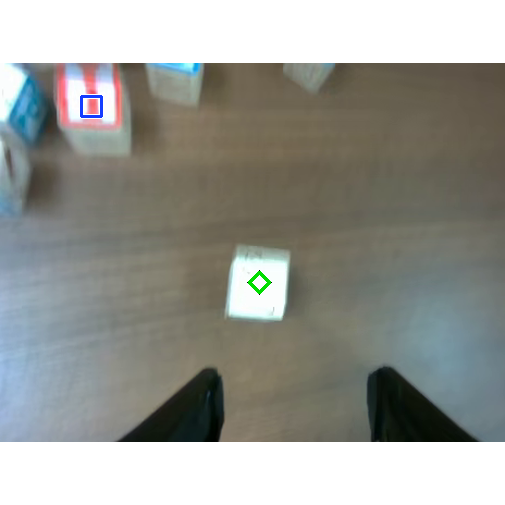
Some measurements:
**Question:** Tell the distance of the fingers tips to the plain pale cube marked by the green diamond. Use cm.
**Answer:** 10.1 centimetres

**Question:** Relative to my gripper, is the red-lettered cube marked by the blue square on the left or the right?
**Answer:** left

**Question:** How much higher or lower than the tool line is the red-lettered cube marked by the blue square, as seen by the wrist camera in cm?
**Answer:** up: 6.3 centimetres

